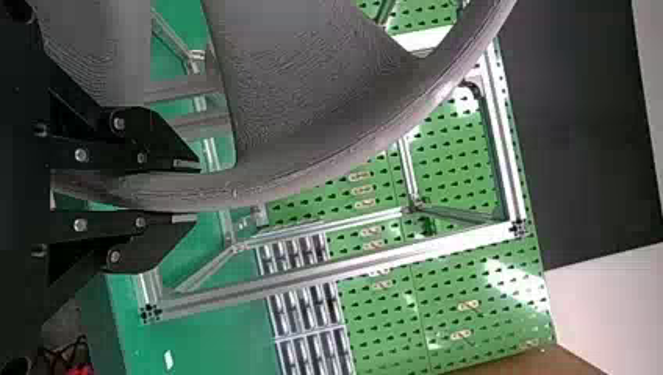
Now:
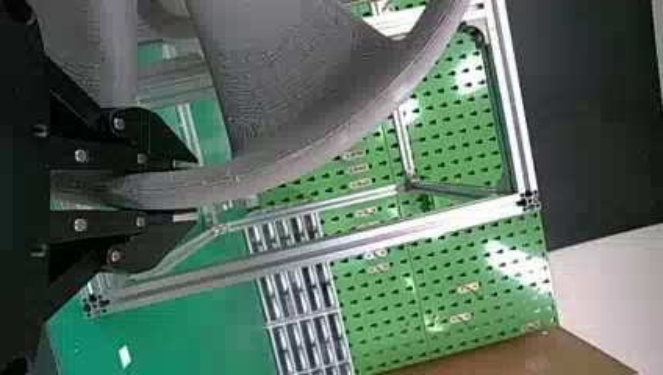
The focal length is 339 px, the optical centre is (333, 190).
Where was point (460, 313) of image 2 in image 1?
[460, 330]
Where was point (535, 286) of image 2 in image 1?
[533, 304]
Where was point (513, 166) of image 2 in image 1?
[505, 197]
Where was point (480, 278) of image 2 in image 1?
[480, 296]
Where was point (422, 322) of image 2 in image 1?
[424, 339]
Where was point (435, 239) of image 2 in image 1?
[436, 258]
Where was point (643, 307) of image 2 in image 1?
[639, 325]
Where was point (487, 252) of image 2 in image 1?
[486, 270]
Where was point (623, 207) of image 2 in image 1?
[616, 227]
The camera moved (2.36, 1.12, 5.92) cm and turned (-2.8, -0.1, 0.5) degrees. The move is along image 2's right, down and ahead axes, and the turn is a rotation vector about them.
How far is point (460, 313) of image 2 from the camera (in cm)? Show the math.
In image 1: (460, 330)
Lens distortion: small
Without the rotation = (460, 330) rotated by (2.8, 0.1, -0.5) degrees = (459, 310)
Parallax in y = 310 - 313 = -3 px, too small to triangulate
Depth ~ 120.9 cm
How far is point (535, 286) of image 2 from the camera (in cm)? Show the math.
In image 1: (533, 304)
Lens distortion: small
Without the rotation = (533, 304) rotated by (2.8, 0.1, -0.5) degrees = (532, 284)
Parallax in x = 532 - 535 = -3 px, too small to triangulate
Depth ~ 122.4 cm
